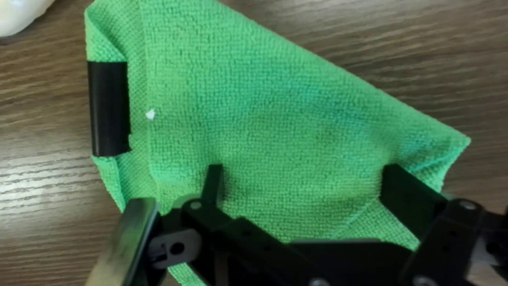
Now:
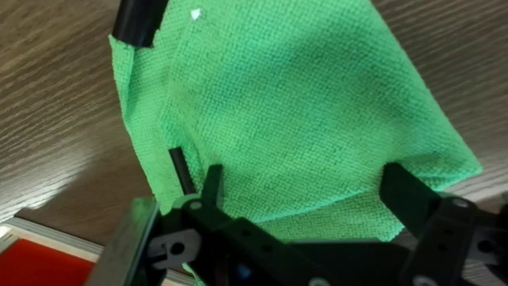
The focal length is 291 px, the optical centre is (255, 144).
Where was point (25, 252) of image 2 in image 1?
out of view
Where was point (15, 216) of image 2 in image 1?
out of view
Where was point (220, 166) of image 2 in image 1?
on the gripper
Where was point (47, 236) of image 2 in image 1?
out of view
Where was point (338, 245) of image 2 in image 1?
on the gripper
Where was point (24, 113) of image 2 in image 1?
out of view
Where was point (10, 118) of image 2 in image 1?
out of view
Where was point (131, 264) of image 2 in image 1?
on the gripper
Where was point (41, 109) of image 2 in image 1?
out of view
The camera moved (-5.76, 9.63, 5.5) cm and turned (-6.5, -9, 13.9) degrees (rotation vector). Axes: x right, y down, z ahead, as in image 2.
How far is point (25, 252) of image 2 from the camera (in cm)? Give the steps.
In image 1: out of view, so can't triangulate
Depth by eye ≈ 21.5 cm
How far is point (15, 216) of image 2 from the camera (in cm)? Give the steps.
In image 1: out of view, so can't triangulate
Depth by eye ≈ 22.4 cm
